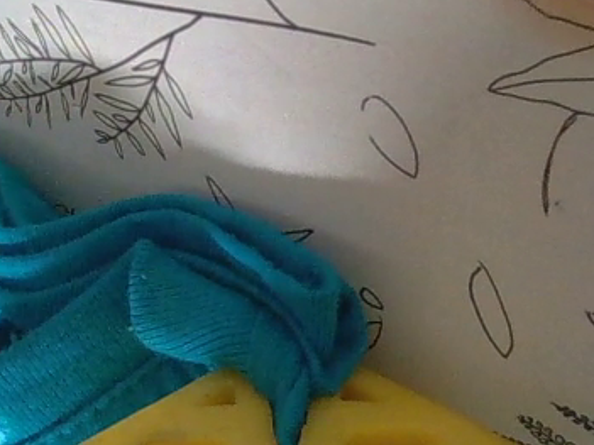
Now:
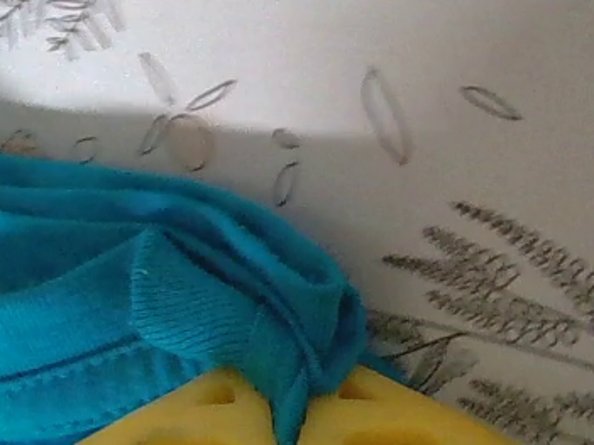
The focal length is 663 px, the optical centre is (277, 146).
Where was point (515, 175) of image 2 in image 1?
out of view
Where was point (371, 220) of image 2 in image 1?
[460, 394]
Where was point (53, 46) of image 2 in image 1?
[101, 139]
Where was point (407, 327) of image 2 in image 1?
out of view
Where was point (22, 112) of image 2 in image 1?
[64, 189]
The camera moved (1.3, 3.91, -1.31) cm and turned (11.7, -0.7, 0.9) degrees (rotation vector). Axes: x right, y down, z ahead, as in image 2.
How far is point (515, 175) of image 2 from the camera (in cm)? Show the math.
Same point in image 1: out of view, so can't triangulate
Depth by eye ≈ 7.9 cm
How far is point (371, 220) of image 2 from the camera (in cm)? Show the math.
Same point in image 1: (460, 394)
Lens distortion: small
With the camera's turn undone = (460, 394) rotated by (-11.7, 0.7, -0.9) degrees = (494, 562)
Parallax in y = 562 - 220 = 342 px
Pixels from centre = 562 - 146 = 416 px
Depth = (focal length · move down - pixels from centre · move ahead) / parallax = (663 · 3.91 - 416 · (-1.31)) / 342 = (2592.33 - (-544.96)) / 342 = 3137.29 / 342 = 9.2 cm
